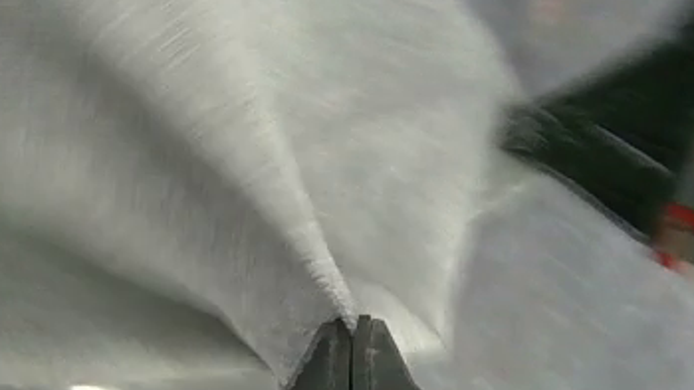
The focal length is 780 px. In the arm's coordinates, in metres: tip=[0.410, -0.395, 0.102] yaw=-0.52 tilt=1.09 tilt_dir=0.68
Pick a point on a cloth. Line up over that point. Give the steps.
Cloth: pixel (76, 64)
Going straight down, the gripper lands at: (182, 335)
Error right in the picture ≈ -0.032 m
Error up in the picture ≈ 0.073 m
Picture right, in the arm's axes = (cos(yaw), sin(yaw)) = (cos(-0.52), sin(-0.52)) = (0.868, -0.497)
Picture up, in the arm's axes = (-sin(yaw), cos(yaw)) = (0.497, 0.868)
Move = error right × picture right + error up × picture up = -0.032 × (0.868, -0.497) + 0.073 × (0.497, 0.868) = (0.009, 0.079) m
Goal = tip + move = (0.410, -0.395) + (0.009, 0.079) = (0.419, -0.316) m
Length of the move = √(0.009² + 0.079²) = 0.080 m
Already lined up (within 0.02 m)? 0.080 ≥ 0.02, so no
